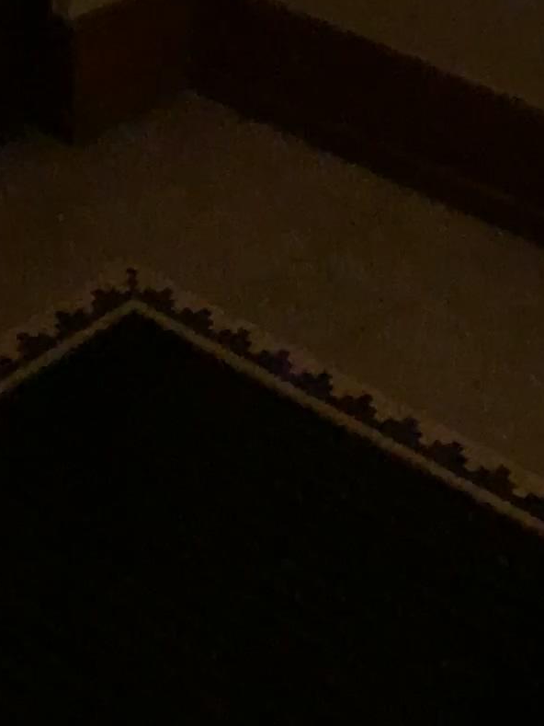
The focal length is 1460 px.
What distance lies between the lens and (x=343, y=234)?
2.50 meters

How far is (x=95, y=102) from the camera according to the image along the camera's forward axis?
269 cm

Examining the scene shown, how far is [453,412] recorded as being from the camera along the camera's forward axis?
2145 mm

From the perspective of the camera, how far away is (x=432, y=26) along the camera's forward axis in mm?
2505
